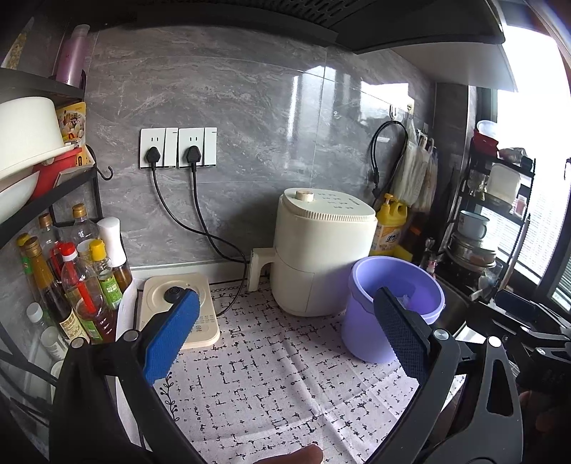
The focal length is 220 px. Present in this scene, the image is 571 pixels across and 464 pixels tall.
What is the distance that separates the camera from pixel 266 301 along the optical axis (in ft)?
1.716

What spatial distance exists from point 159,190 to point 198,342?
0.336 m

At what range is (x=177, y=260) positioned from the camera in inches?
20.55

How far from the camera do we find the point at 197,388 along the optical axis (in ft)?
0.925

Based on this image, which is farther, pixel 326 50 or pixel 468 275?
pixel 468 275

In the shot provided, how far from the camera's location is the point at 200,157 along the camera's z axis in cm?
43.2

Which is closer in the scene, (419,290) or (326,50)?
(419,290)

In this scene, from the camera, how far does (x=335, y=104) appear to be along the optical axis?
0.526 metres

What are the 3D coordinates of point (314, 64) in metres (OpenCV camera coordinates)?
(0.078, -0.430, 0.452)

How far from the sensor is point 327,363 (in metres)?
0.369

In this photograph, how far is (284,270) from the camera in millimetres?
452

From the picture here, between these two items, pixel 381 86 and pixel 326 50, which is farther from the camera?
pixel 381 86

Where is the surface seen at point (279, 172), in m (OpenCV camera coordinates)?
(-0.013, -0.144, 0.548)

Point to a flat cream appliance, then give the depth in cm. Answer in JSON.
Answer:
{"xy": [204, 324], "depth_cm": 39.1}

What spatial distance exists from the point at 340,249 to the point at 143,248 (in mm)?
465

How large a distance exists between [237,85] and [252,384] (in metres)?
0.605

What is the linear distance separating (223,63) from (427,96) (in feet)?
2.644

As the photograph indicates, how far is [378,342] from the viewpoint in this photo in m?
0.327
